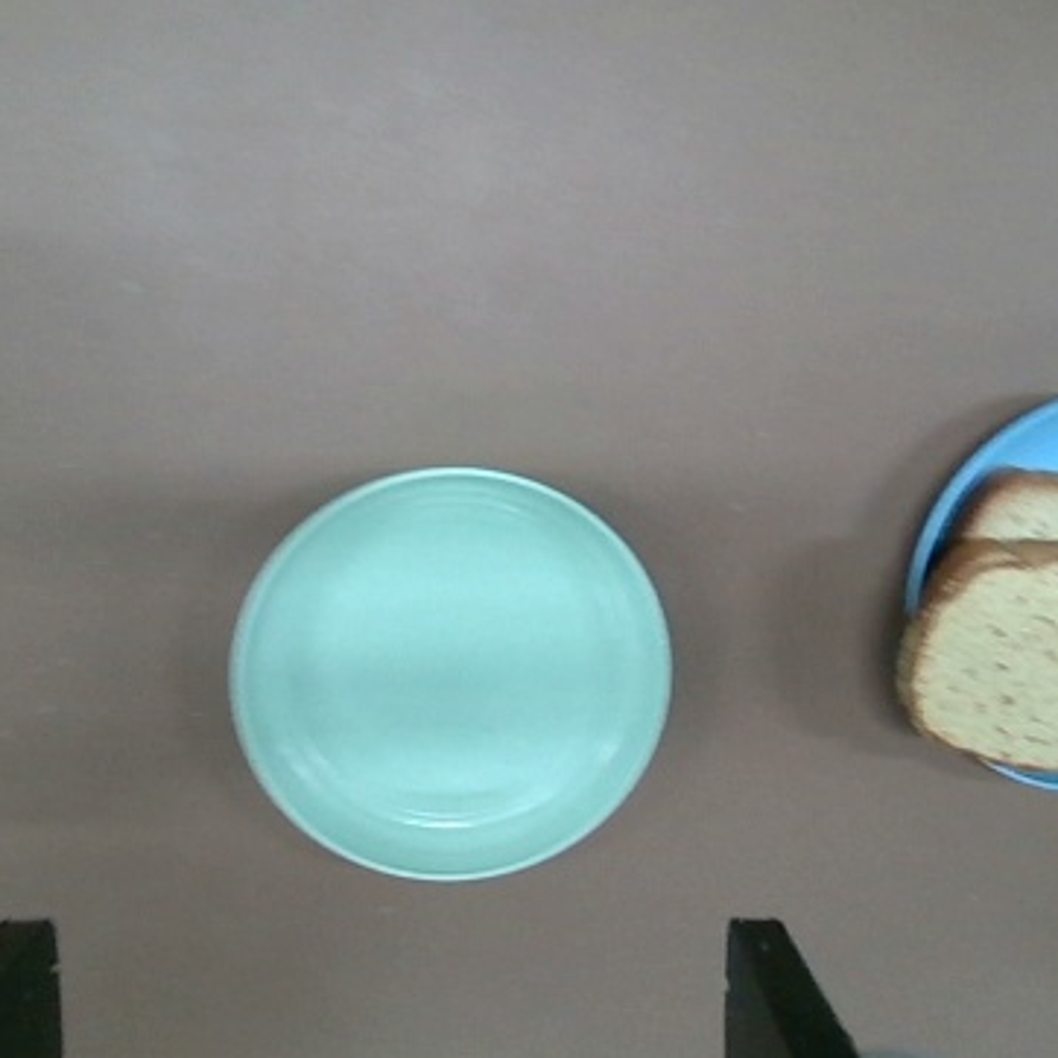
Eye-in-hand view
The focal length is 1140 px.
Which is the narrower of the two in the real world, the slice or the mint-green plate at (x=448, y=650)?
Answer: slice
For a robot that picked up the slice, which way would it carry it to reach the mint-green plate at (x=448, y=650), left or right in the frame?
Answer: left
